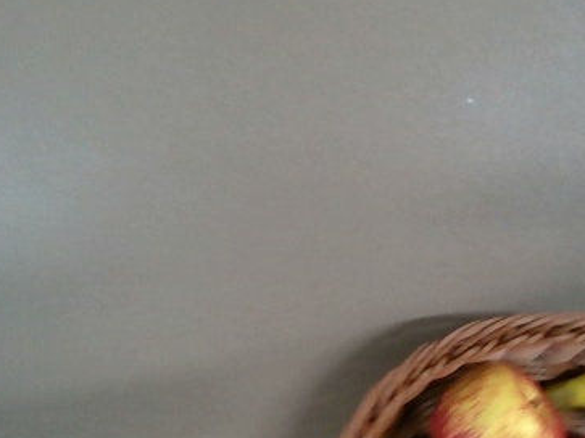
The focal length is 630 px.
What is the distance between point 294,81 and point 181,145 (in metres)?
0.077

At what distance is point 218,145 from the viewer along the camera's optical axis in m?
0.386

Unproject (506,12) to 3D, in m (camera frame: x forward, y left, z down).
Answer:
(0.380, -0.132, -0.127)

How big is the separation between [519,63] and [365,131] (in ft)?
0.346

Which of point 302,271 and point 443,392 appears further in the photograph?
point 302,271

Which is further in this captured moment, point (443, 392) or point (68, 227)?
point (68, 227)

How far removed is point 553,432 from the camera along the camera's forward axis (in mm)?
315

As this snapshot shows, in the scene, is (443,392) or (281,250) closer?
(443,392)

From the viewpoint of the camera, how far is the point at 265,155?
0.386 meters

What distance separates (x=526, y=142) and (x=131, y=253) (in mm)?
253

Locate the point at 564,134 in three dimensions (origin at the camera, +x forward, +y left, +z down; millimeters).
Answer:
(383, -173, -54)

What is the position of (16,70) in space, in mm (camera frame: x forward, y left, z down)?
(385, 156, -84)

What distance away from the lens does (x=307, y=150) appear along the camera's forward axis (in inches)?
15.18

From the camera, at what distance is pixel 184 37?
38.3 centimetres

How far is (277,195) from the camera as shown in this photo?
1.270ft

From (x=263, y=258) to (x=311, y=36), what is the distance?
136 mm

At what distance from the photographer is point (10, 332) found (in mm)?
393

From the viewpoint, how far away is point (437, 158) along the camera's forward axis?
385mm

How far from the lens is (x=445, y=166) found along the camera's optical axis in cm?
38.5

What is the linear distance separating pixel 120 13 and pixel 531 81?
24.8 cm

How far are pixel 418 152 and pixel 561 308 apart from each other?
139 mm
